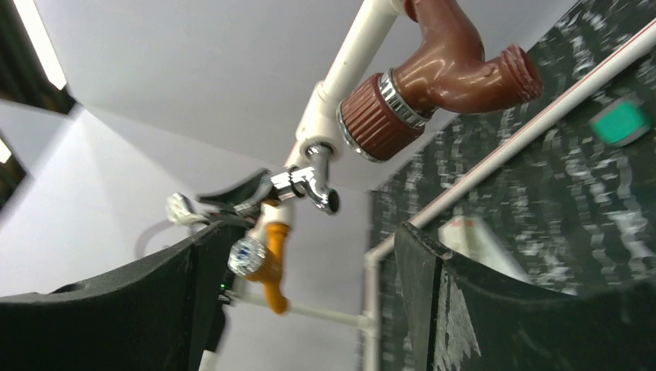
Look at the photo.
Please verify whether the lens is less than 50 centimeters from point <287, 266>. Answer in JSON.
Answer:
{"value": false}
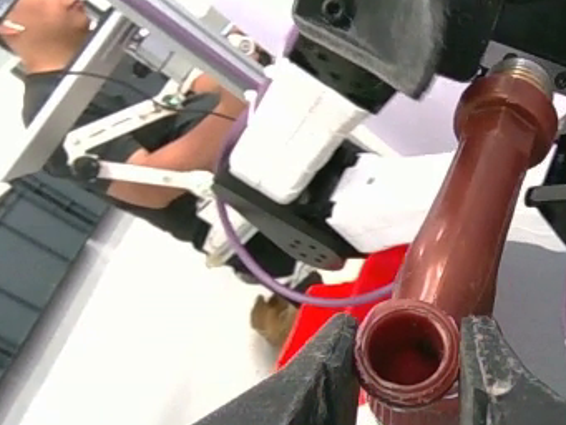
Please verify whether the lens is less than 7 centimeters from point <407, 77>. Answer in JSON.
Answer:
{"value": false}
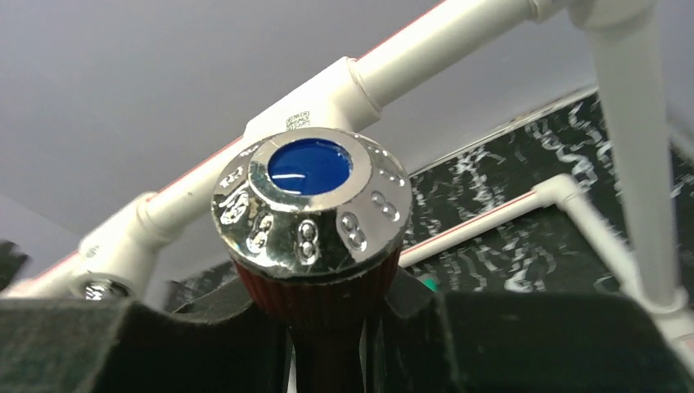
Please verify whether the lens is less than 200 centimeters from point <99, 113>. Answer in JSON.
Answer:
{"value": true}
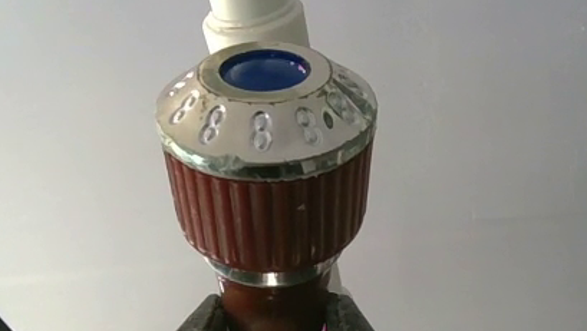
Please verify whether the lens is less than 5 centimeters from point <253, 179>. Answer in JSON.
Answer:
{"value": false}
